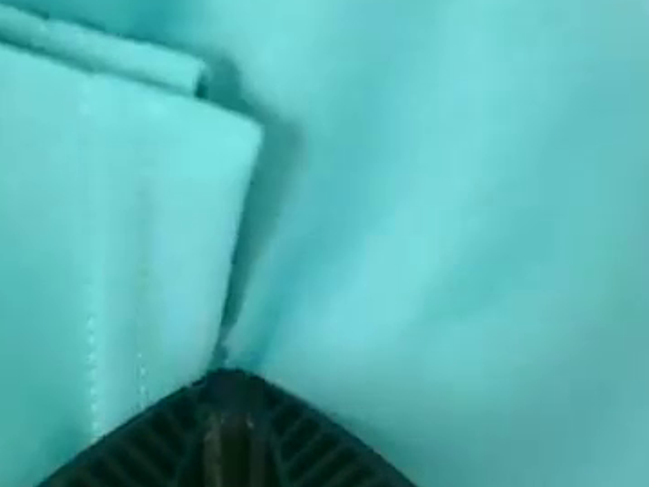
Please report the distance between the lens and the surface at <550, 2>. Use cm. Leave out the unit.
9.3
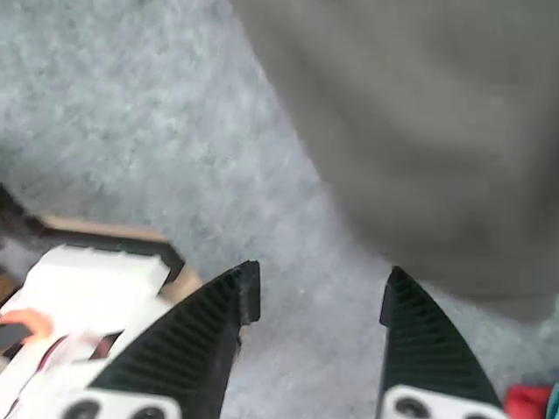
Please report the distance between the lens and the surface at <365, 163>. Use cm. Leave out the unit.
14.2
